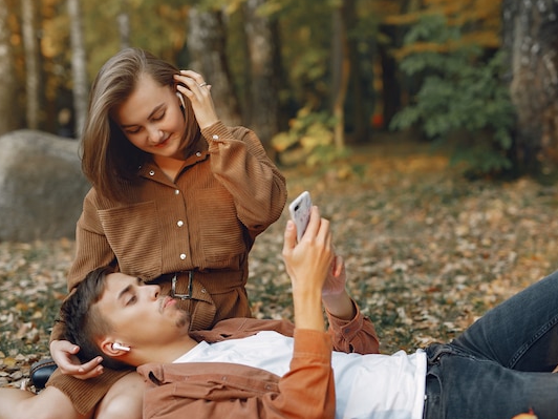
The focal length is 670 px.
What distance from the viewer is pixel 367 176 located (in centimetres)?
1212

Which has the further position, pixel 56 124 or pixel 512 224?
pixel 56 124

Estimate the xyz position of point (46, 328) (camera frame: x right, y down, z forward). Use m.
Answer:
(-1.70, 0.87, 4.97)

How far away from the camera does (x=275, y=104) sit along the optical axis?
13.6 m

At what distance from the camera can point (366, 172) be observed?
12638mm

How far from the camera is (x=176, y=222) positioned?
3278mm

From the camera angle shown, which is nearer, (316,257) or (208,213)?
(316,257)

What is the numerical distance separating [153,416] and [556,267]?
4.55 m

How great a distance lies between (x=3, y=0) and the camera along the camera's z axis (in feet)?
49.5

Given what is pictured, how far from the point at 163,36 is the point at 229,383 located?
19.7 metres

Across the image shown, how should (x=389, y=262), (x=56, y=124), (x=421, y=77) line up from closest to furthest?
1. (x=389, y=262)
2. (x=421, y=77)
3. (x=56, y=124)

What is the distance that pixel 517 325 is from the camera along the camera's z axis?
291 cm

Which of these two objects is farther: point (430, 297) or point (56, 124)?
point (56, 124)

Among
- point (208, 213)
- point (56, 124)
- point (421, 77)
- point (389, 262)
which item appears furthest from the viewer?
point (56, 124)

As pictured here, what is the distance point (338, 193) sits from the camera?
1074 cm

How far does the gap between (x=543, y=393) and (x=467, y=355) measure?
0.41 metres

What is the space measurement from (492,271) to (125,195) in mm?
3979

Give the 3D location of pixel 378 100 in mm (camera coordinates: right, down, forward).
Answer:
(5106, -5619, 34595)

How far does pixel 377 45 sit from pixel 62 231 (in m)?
18.5

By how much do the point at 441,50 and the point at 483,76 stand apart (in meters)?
0.98

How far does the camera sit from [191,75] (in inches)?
126

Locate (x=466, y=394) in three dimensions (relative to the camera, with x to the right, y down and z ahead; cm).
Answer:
(72, 71, 257)

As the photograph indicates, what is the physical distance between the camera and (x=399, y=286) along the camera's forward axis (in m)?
5.96
